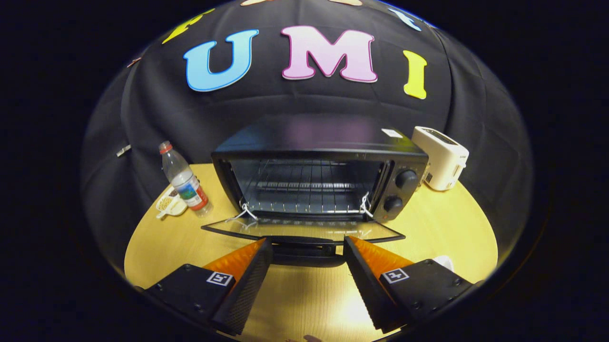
1. Can you tell me which is farther away, pixel (337, 144) or pixel (239, 186)?
pixel (239, 186)
2. How far away from the viewer does pixel (277, 273) sit? A rough figure will do. Spell it out.
twenty-two centimetres
3. Estimate the distance from the camera to pixel (227, 141). A rough figure will do. Spell it out.
twenty-five centimetres
4. If you stretched a string from pixel (337, 144) straight to pixel (385, 86), how long would it be? A rough figure will do. Spell it out.
fifty-six centimetres
5. Which object has the greater depth, pixel (213, 160) or pixel (352, 129)?
pixel (352, 129)
